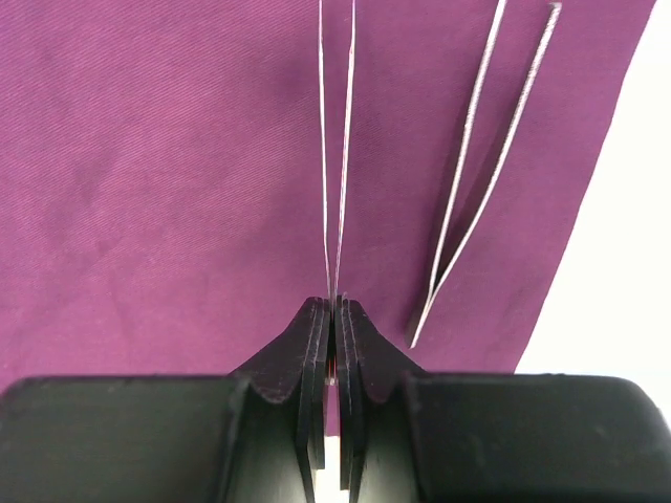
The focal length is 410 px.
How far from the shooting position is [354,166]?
0.140 meters

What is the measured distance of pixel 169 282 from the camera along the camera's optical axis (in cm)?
15.3

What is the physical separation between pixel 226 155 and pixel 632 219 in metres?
0.165

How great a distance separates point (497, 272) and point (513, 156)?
51 millimetres

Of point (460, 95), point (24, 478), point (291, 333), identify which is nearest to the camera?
point (24, 478)

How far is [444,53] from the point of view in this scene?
125 millimetres

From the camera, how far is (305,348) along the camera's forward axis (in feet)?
0.309

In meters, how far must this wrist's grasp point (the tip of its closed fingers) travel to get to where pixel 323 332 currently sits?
0.040

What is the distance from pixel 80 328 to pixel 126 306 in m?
0.021

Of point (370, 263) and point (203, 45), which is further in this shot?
point (370, 263)

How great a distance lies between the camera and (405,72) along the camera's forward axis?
127 mm

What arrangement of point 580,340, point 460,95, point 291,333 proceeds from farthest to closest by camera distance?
1. point 580,340
2. point 460,95
3. point 291,333

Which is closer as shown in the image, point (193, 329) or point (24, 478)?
point (24, 478)

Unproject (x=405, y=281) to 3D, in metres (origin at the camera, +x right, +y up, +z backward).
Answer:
(0.029, -0.013, -0.169)

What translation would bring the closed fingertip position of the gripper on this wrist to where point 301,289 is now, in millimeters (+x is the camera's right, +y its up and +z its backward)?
(-10, 3, -14)

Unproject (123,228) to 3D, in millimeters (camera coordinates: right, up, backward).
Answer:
(-71, 7, -139)

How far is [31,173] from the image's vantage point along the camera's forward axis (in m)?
0.125

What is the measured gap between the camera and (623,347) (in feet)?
0.706

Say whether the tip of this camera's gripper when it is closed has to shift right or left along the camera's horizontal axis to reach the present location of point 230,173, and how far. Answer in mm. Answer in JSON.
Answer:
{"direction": "left", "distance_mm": 31}

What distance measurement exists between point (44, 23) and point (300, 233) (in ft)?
0.307

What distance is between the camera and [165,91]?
0.391ft

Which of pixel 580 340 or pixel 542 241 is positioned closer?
pixel 542 241

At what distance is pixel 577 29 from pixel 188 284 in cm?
15.6

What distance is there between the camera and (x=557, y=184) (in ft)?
0.512

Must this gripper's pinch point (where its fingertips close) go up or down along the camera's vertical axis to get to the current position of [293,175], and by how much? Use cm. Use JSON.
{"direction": "up", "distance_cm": 4.4}

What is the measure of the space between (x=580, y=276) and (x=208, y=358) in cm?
16.8

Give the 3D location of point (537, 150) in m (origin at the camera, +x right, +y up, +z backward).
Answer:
(0.073, 0.036, -0.147)
